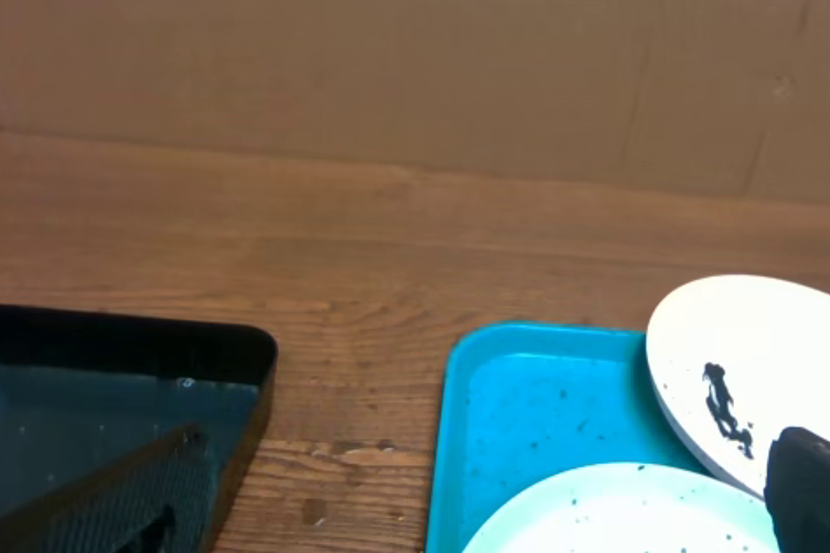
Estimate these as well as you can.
Q1. teleop check: sideways distance from claw to the white plate at 764,349? Roughly is fine. Reply in plain English.
A1. 7 inches to the right.

Q2. Align with the tray at 550,410: left or right? Reply in plain English.
A2. Right.

Q3. Give the along-axis distance from the fingertip plane to the white plate at 764,349. Roughly is fine. Reply in plain English.
A3. 9 inches forward.

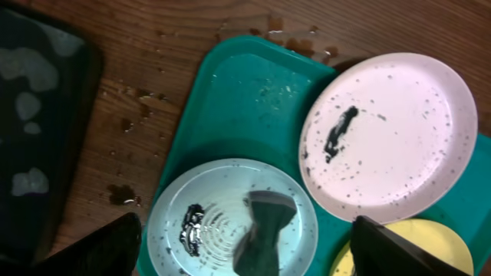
Q4. teleop check: sideways distance from claw to the white plate at 396,168? Roughly is fine. Reply in plain English.
A4. 7 inches to the right.

Q5. Align with the turquoise tray at 259,83: left or right? Reply in plain English.
A5. Right.

Q6. Give the along-axis distance from the fingertip plane to the turquoise tray at 259,83. Roughly is fine. Reply in plain English.
A6. 7 inches forward.

